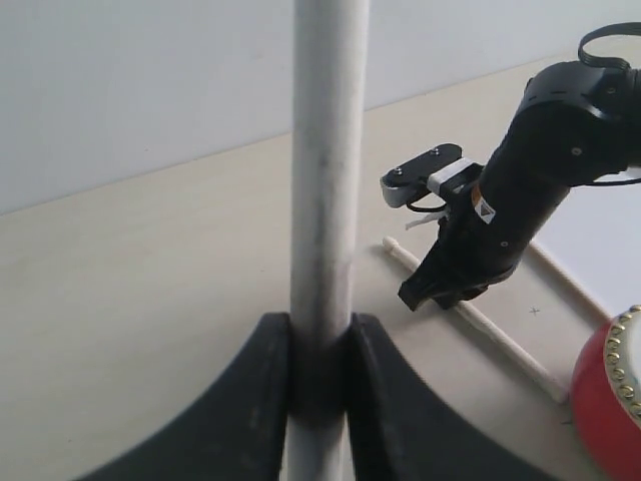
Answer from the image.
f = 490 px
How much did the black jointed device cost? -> The photo doesn't show its price, so I can't tell.
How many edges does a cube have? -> Twelve edges.
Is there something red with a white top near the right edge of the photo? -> Yes, there is.
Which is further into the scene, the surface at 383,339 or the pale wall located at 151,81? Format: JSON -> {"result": "pale wall located at 151,81"}
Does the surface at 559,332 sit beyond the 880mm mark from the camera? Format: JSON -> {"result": false}
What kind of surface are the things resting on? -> They are on a plain, light beige surface that looks like a tabletop.
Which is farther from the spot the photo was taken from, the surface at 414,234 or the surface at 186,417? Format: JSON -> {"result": "surface at 414,234"}
